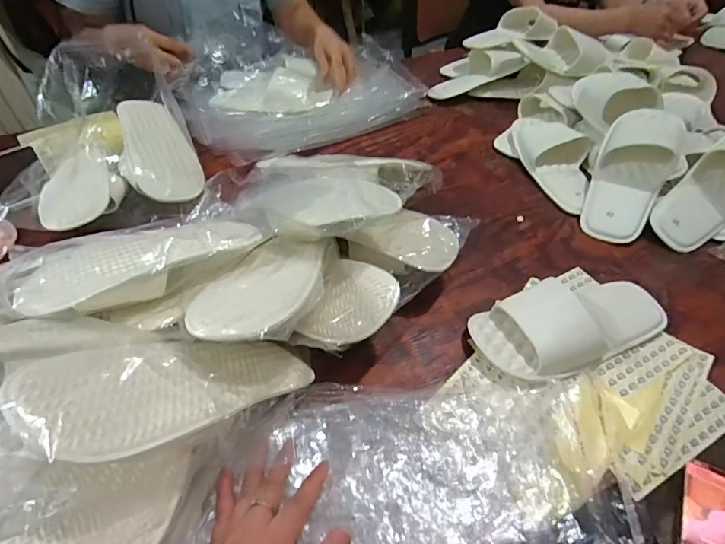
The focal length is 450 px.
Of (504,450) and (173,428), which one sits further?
(504,450)

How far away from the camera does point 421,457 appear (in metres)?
0.421

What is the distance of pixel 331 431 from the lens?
0.432m

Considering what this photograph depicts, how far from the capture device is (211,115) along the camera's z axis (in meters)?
0.780

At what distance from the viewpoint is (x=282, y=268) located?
17.85 inches

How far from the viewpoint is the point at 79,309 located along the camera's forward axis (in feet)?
1.283

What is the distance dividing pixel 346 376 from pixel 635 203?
0.487 meters

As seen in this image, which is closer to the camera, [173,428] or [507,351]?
[173,428]

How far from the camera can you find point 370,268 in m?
0.486

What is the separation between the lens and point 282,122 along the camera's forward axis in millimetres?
791

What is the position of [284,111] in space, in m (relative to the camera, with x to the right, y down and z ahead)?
(-0.145, -0.298, 0.819)

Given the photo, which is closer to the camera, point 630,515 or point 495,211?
point 630,515

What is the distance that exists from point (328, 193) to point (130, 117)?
441 millimetres

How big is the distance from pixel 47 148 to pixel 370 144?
0.564 m

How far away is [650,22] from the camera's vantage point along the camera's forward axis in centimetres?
102.5

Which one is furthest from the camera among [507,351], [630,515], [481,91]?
[481,91]

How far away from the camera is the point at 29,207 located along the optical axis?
60.2cm

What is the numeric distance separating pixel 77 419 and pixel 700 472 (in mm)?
706

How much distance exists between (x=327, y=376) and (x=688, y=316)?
44.3 centimetres

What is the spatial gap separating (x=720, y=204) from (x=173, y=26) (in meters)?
1.076

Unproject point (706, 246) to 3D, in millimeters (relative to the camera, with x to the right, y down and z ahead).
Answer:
(478, -37, 639)

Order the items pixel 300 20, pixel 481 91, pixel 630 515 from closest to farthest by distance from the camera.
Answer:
pixel 630 515, pixel 481 91, pixel 300 20

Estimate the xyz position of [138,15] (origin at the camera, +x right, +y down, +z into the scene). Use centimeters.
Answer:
(-49.6, -56.7, 95.9)
